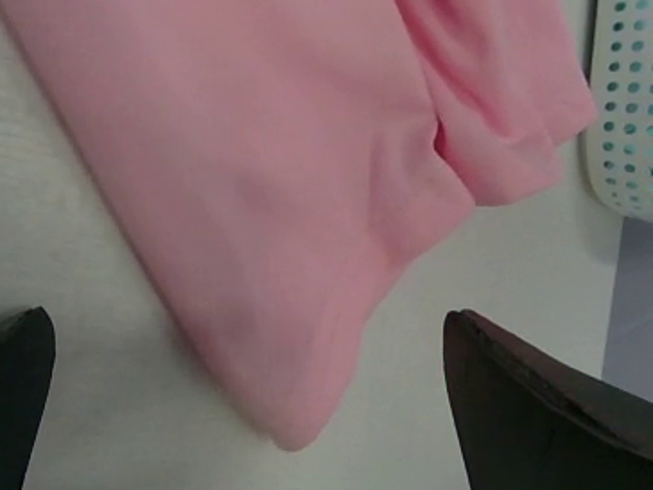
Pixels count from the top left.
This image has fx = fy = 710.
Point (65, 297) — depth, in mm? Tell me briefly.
The camera sees point (65, 297) at a depth of 149 millimeters.

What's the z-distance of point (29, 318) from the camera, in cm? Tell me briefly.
Along the camera's viewing axis, point (29, 318) is 13.3 centimeters out.

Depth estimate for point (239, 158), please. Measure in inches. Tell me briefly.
Point (239, 158) sits 7.2 inches from the camera.

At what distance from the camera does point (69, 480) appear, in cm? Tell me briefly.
Relative to the camera, point (69, 480) sits at a depth of 15.5 centimeters.

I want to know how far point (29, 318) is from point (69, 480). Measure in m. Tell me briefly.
Measured point to point, point (29, 318) and point (69, 480) are 0.045 meters apart.

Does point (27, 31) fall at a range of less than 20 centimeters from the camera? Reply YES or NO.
YES.

